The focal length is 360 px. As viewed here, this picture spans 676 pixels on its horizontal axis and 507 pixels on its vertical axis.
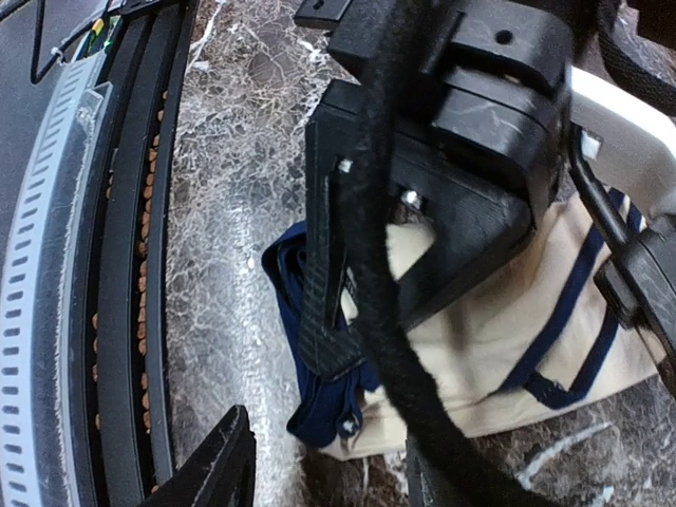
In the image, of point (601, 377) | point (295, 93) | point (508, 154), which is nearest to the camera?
point (508, 154)

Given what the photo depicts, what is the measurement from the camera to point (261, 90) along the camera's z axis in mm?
187

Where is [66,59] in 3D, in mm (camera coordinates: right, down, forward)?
(-242, -179, 240)

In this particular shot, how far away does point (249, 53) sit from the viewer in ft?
0.662

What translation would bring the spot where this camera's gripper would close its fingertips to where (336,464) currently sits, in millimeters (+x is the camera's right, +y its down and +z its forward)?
(3, 26, 24)

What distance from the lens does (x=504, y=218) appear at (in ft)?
0.225

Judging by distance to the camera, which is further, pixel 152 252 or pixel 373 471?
pixel 152 252

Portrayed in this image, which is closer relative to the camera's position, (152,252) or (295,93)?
(152,252)

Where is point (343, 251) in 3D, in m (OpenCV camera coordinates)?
(0.005, 0.000, 0.108)

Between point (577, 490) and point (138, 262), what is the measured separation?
0.730 ft

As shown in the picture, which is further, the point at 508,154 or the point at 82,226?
the point at 82,226

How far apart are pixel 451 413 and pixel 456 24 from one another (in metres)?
0.118

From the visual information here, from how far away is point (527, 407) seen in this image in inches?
4.27

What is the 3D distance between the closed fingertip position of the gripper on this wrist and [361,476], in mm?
39

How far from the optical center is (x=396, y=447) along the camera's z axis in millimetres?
117

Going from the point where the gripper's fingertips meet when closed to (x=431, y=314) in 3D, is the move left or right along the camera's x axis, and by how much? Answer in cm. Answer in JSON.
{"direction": "right", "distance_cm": 2.7}

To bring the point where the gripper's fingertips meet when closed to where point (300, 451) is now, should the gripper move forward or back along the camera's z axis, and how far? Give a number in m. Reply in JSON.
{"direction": "forward", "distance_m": 0.028}

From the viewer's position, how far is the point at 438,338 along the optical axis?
0.381ft

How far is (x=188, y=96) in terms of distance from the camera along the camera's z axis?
7.62 inches

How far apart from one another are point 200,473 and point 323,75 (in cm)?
19.2

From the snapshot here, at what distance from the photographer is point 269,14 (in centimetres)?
21.7

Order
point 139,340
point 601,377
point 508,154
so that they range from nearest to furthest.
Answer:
point 508,154 → point 601,377 → point 139,340

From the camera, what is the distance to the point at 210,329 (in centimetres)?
14.2

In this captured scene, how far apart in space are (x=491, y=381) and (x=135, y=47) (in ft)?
1.036

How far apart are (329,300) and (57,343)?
0.143 meters

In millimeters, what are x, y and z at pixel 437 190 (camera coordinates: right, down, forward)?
(25, -14, 78)

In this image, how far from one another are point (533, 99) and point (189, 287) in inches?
5.63
